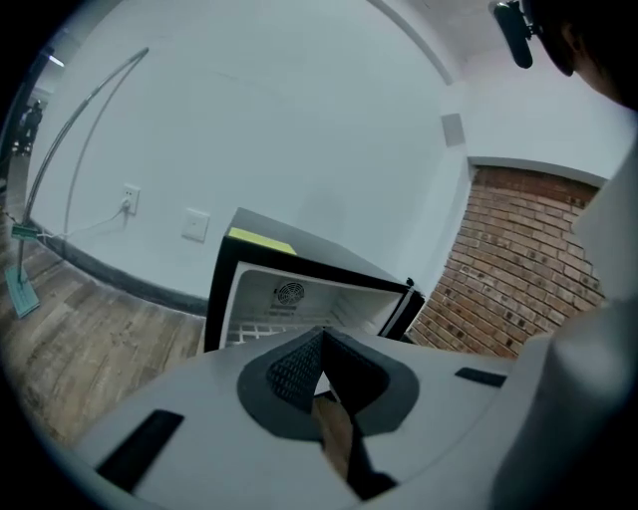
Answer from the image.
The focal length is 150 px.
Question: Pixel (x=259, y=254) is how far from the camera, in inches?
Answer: Around 6.0 inches.

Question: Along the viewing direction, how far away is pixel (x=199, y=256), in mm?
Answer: The camera is 440 millimeters from pixel (x=199, y=256).

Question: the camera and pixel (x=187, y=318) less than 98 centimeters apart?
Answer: yes

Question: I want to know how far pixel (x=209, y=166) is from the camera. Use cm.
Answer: Roughly 37.1 centimeters from the viewpoint.

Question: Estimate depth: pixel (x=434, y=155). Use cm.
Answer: Maybe 72.6 centimeters.

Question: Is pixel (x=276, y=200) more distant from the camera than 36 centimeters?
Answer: yes

